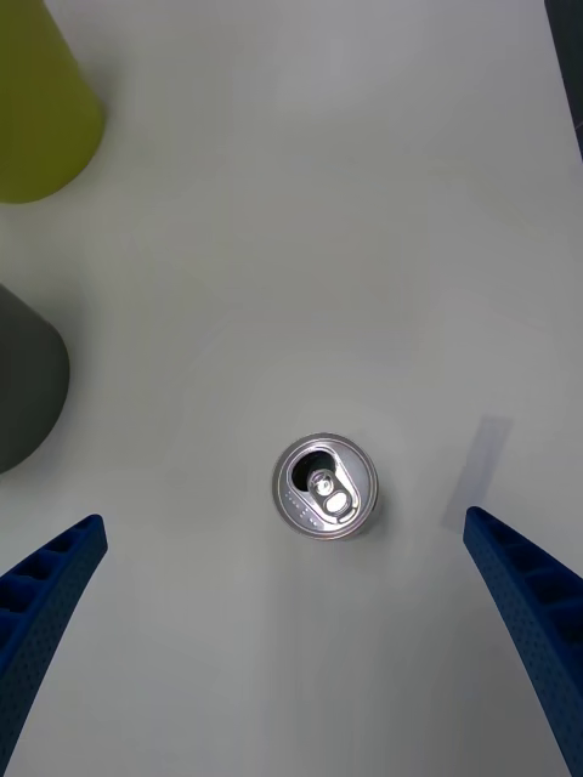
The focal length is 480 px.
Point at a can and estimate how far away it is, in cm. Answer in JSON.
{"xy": [318, 487], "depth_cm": 23.4}
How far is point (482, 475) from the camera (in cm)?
31.9
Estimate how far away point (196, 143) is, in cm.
45.9
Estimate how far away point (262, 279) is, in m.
0.40
